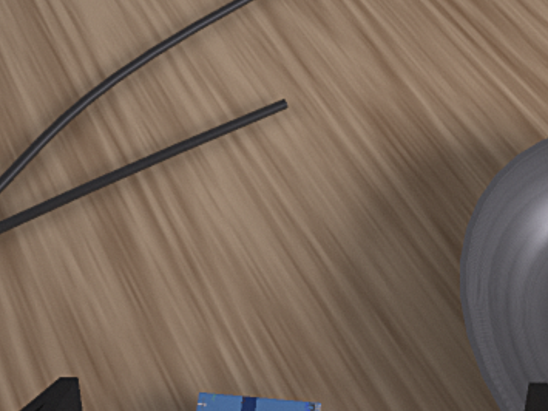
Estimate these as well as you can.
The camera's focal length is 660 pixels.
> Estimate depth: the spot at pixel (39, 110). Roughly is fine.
362 mm
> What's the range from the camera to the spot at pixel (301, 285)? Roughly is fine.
317 mm
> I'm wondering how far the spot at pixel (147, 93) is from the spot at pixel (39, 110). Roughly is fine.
59 mm
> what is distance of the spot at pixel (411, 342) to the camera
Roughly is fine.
305 mm
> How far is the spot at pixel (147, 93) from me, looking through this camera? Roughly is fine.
368 mm
